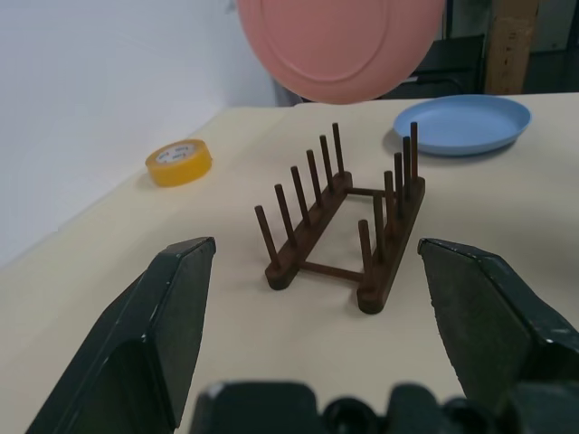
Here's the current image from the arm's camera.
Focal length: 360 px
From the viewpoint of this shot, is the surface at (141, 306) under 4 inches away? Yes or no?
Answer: Yes
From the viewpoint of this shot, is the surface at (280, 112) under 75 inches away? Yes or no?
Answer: Yes
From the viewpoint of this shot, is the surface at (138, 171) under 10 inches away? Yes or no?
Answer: No
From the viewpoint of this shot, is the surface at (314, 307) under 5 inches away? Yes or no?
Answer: No
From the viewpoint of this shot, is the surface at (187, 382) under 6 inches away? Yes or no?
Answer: Yes
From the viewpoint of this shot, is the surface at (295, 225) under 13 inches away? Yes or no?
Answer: No
